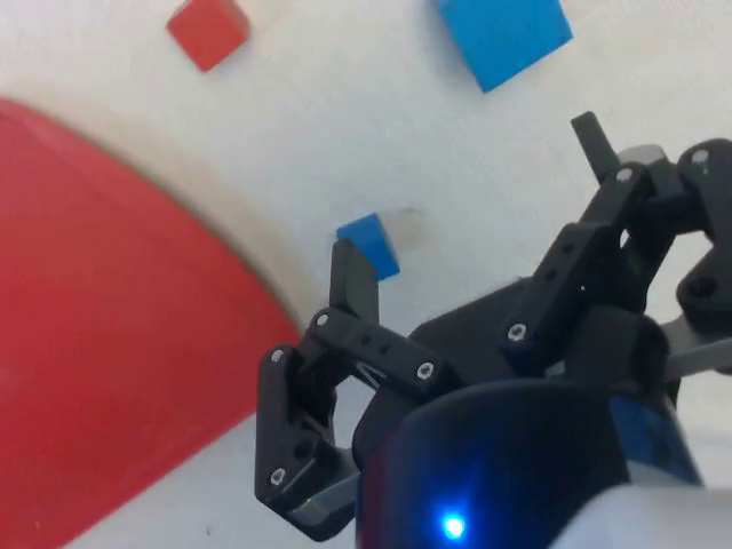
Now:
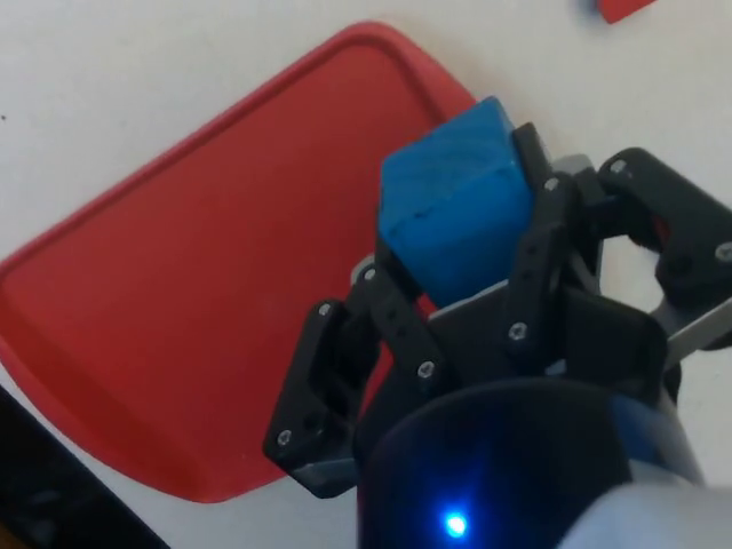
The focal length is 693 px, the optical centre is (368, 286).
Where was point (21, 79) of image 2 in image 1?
out of view
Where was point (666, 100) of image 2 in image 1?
[300, 128]
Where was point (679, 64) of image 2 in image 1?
[300, 94]
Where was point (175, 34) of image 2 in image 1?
out of view
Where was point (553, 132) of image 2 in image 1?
[208, 170]
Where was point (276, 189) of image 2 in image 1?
out of view
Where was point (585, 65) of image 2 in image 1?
[213, 107]
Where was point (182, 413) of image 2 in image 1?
out of view
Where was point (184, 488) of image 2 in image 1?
out of view
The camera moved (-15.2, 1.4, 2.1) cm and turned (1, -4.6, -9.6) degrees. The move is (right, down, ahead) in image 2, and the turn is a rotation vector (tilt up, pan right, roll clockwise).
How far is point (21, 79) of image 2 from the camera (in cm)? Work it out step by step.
Match in image 1: out of view, so can't triangulate
Depth by eye ≈ 40.4 cm
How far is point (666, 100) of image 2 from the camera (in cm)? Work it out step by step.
Match in image 1: (300, 128)
Lens distortion: small
With the camera's turn undone = (300, 128) rotated by (-1, 4.6, 9.6) degrees = (382, 137)
Shift in x = 382 − 666 = -284 px
Pixels from centre = 382 − 368 = 14 px
Depth = (focal length × move right − pixels from centre × move ahead) ÷ shift = (693 × (-15.2) − 14 × 2.1) ÷ (-284) = (-10533.6 − 29.4) ÷ (-284) = -10563 ÷ (-284) = 37.2 cm
